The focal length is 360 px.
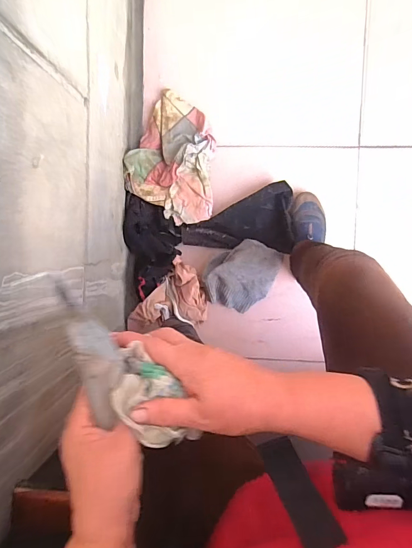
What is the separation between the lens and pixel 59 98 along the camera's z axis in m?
0.640

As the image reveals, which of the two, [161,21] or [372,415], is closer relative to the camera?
[372,415]

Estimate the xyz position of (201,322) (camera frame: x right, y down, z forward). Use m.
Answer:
(-0.014, 0.143, 1.063)

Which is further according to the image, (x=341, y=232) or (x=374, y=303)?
(x=341, y=232)

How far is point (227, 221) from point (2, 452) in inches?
28.79

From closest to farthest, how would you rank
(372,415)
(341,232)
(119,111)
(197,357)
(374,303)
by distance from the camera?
(372,415)
(197,357)
(374,303)
(119,111)
(341,232)

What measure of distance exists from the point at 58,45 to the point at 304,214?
681 millimetres

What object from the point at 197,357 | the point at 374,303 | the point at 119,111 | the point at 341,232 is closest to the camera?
the point at 197,357

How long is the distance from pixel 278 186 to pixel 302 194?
0.246 feet

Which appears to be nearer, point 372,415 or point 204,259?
point 372,415

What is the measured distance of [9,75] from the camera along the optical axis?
496 millimetres

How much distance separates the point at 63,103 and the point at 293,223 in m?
0.626

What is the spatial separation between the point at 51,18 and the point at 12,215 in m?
0.357

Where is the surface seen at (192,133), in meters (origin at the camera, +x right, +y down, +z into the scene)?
(-0.039, -0.405, 1.033)

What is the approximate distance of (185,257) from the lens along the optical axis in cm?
106.5

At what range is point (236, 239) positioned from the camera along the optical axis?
40.34 inches

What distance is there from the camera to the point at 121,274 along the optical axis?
1010mm

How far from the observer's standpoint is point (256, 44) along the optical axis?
103.9 centimetres

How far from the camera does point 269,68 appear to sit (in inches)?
42.12

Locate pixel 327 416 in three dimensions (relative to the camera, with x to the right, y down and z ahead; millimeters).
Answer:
(89, 105, 264)

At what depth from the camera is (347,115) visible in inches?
41.14

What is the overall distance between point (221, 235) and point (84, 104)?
473 mm

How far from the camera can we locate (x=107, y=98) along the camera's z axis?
2.788 feet
